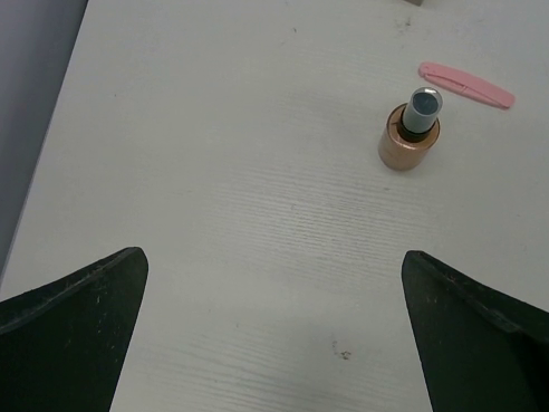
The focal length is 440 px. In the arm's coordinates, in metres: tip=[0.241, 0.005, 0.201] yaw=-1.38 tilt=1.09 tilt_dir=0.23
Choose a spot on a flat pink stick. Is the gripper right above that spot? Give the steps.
Flat pink stick: pixel (465, 87)
Going straight down, the gripper lands at: (297, 282)
Error right in the picture ≈ 0.135 m
Error up in the picture ≈ 0.155 m
Picture right, in the arm's axes = (cos(yaw), sin(yaw)) = (cos(-1.38), sin(-1.38)) = (0.190, -0.982)
Picture up, in the arm's axes = (-sin(yaw), cos(yaw)) = (0.982, 0.190)
Move = error right * picture right + error up * picture up = 0.135 * (0.190, -0.982) + 0.155 * (0.982, 0.190) = (0.178, -0.103) m
Target = tip + move = (0.241, 0.005) + (0.178, -0.103) = (0.419, -0.098) m
Distance to move = sqrt(0.178^2 + (-0.103)^2) = 0.206 m
Lined up (within 0.02 m)? 0.206 >= 0.02, so no
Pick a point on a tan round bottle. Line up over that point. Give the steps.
Tan round bottle: pixel (403, 147)
Going straight down, the gripper lands at: (297, 282)
Error right in the picture ≈ 0.073 m
Error up in the picture ≈ 0.089 m
Picture right, in the arm's axes = (cos(yaw), sin(yaw)) = (cos(-1.38), sin(-1.38)) = (0.190, -0.982)
Picture up, in the arm's axes = (-sin(yaw), cos(yaw)) = (0.982, 0.190)
Move = error right * picture right + error up * picture up = 0.073 * (0.190, -0.982) + 0.089 * (0.982, 0.190) = (0.101, -0.055) m
Target = tip + move = (0.241, 0.005) + (0.101, -0.055) = (0.342, -0.050) m
Distance to move = sqrt(0.101^2 + (-0.055)^2) = 0.115 m
Lined up before the move (within 0.02 m)? 0.115 >= 0.02, so no
